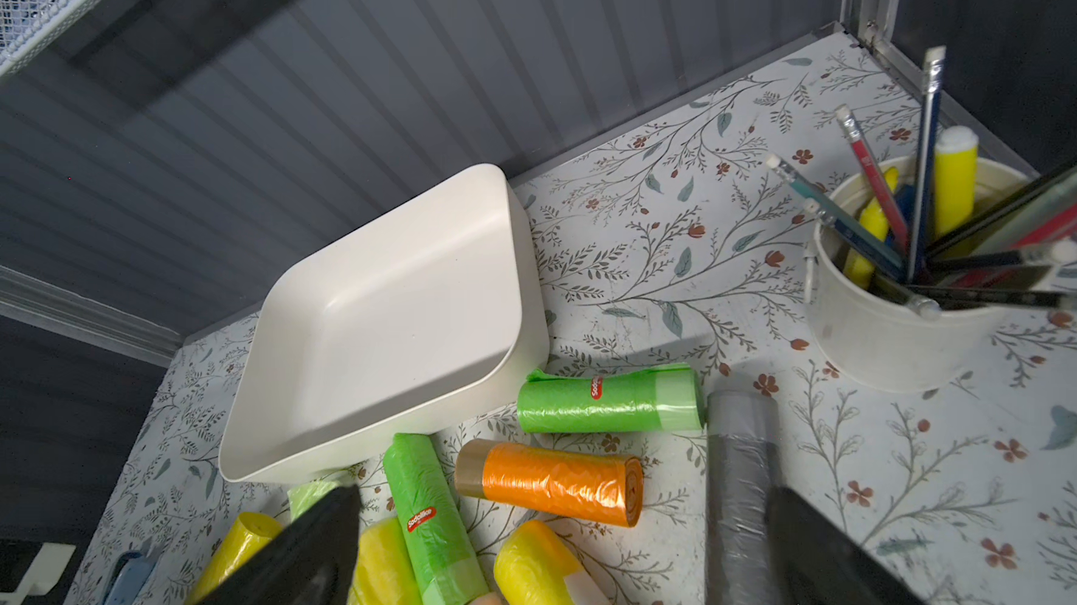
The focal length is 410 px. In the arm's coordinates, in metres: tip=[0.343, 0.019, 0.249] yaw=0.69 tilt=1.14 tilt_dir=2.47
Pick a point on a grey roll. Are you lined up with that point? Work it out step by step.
Grey roll: at (740, 488)
Going straight down, the gripper lands at: (705, 566)
Offset right in the image ≈ 0.029 m
Offset up in the image ≈ 0.037 m
Image right, in the arm's axes = (cos(yaw), sin(yaw)) = (cos(0.69), sin(0.69)) = (0.771, 0.637)
Image up, in the arm's axes = (-sin(yaw), cos(yaw)) = (-0.637, 0.771)
Move = offset right * image right + offset up * image up = 0.029 * (0.771, 0.637) + 0.037 * (-0.637, 0.771) = (-0.001, 0.047) m
Target = tip + move = (0.343, 0.019) + (-0.001, 0.047) = (0.342, 0.066) m
Distance to move = sqrt((-0.001)^2 + 0.047^2) = 0.047 m
Lined up (within 0.02 m)? 0.047 >= 0.02, so no
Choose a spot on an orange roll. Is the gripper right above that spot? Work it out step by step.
Orange roll: at (557, 481)
Going straight down, the gripper lands at: (705, 566)
Offset right in the image ≈ -0.094 m
Offset up in the image ≈ 0.048 m
Image right, in the arm's axes = (cos(yaw), sin(yaw)) = (cos(0.69), sin(0.69)) = (0.771, 0.637)
Image up, in the arm's axes = (-sin(yaw), cos(yaw)) = (-0.637, 0.771)
Move = offset right * image right + offset up * image up = -0.094 * (0.771, 0.637) + 0.048 * (-0.637, 0.771) = (-0.103, -0.023) m
Target = tip + move = (0.343, 0.019) + (-0.103, -0.023) = (0.240, -0.004) m
Distance to move = sqrt((-0.103)^2 + (-0.023)^2) = 0.106 m
Lined up (within 0.02 m)? 0.106 >= 0.02, so no
